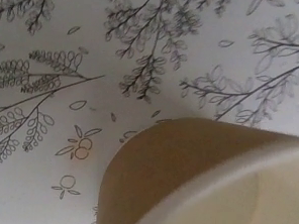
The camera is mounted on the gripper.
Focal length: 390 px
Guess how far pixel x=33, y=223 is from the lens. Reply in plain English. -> 15 centimetres or so.
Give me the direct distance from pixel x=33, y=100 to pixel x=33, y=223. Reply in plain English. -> It comes to 5 centimetres.
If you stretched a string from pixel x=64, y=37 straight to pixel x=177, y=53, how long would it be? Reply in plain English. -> 4 centimetres or so.
